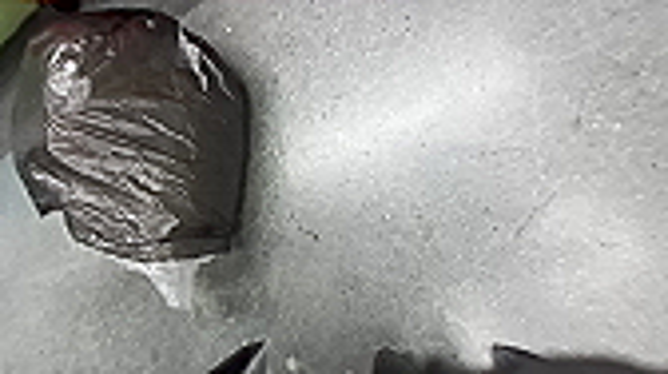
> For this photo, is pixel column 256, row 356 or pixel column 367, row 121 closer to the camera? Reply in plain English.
I'd say pixel column 256, row 356.
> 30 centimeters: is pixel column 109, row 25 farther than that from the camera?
Yes
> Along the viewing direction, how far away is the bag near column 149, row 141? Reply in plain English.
42.1 centimeters or so.
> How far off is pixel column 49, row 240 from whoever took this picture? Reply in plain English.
Its depth is about 76.9 centimeters.
